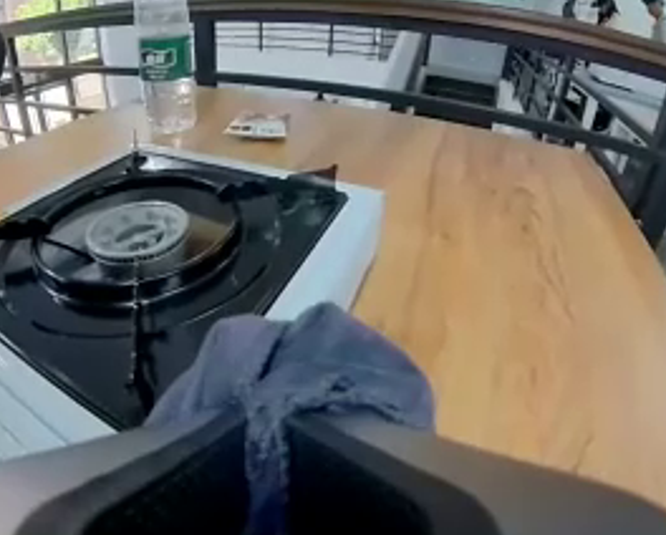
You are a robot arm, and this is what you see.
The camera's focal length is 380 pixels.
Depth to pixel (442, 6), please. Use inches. 27.7 in
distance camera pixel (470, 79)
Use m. 5.181 m
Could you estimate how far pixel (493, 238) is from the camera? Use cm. 39.9 cm
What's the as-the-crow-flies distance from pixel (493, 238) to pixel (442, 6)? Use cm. 60.9 cm
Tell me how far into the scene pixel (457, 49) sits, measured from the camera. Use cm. 505.8 cm
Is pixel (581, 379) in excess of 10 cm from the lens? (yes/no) yes
